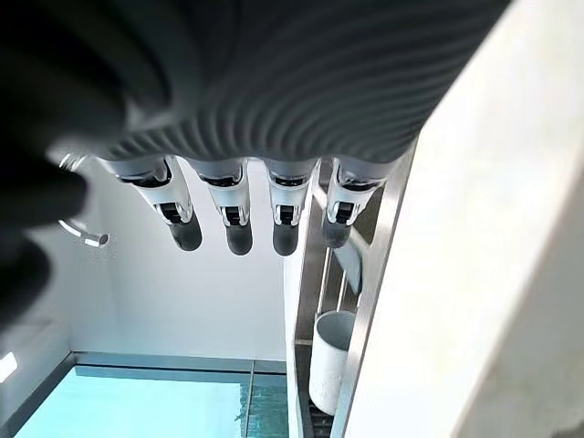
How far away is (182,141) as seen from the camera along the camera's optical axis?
6.9cm

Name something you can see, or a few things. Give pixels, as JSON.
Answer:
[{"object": "cup", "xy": [330, 361]}]

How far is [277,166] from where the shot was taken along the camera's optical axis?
9.3 cm

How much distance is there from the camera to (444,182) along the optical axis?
0.153m

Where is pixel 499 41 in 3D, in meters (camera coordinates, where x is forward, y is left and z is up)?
(0.116, -0.090, 0.078)

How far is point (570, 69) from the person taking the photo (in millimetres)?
87

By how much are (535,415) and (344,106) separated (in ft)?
0.586

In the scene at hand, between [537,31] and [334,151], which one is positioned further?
[537,31]

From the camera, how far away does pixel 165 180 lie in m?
0.111

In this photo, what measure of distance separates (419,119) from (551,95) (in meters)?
0.064

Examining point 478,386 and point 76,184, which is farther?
point 478,386

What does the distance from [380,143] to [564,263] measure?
96 mm

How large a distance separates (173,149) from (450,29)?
0.204 ft

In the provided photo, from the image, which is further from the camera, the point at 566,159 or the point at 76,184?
the point at 566,159

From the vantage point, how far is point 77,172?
0.065 metres

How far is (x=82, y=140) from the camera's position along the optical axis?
0.058 m

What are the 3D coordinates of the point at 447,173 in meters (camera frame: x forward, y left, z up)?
(0.151, -0.089, 0.031)

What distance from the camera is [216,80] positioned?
57 millimetres
